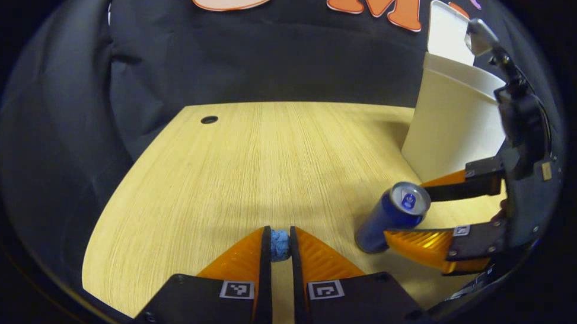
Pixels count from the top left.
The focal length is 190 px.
> Tell which is farther away: the spot at <431, 162> or the spot at <254, 92>.
Farther: the spot at <254, 92>
> Where along the depth axis is the spot at <200, 196>, counting from the camera?
That's 0.328 m.
> Depth ordering question: the spot at <199, 132> in front of the spot at <429, 124> relative to the camera?
No
> Compute the depth of the spot at <155, 76> in camera coordinates.
I'd say 0.443 m.
> Estimate the camera's range to the spot at <225, 221>.
Depth: 0.293 m.
> What's the distance between the spot at <225, 221> and the spot at <431, 162>?
I'd say 0.436 m.
> Between the spot at <200, 196> and the spot at <429, 124>, what's the distance?
The distance is about 0.506 m.
